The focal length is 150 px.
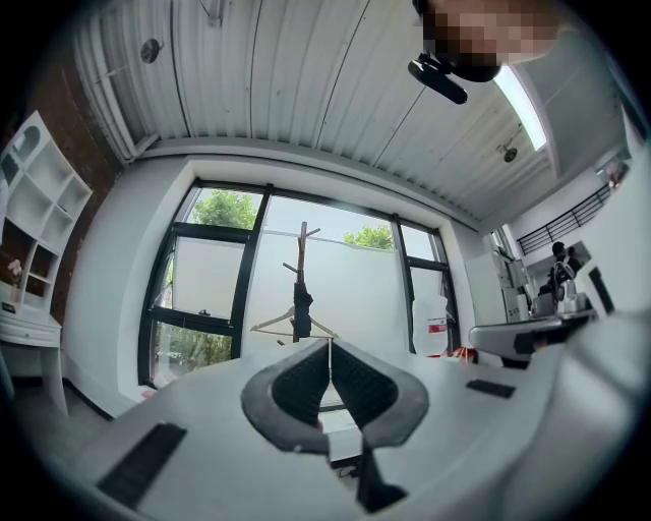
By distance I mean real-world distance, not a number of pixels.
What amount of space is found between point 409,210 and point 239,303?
7.334 ft

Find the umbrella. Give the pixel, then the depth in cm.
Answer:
(302,309), 65.4 cm

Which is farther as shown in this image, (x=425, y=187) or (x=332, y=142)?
(x=425, y=187)

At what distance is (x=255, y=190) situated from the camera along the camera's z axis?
159.6 cm

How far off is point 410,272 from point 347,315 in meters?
0.91

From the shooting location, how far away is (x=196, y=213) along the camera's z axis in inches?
54.54

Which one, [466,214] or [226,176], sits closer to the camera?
[226,176]

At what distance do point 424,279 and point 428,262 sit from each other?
0.24 metres

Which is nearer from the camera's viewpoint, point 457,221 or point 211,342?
point 211,342

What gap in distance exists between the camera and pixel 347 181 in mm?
1581

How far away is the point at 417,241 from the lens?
2.09m

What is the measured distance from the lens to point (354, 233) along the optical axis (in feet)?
5.92

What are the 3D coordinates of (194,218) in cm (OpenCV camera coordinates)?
(-146.3, -46.4, 136.1)

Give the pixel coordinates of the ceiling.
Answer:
(304,72)

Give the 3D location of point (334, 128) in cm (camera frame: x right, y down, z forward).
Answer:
(7.2, -132.5, 126.7)

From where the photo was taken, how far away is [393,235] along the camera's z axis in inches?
75.76

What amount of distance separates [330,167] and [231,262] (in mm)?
1399

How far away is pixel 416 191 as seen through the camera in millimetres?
1745

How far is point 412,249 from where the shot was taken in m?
1.99
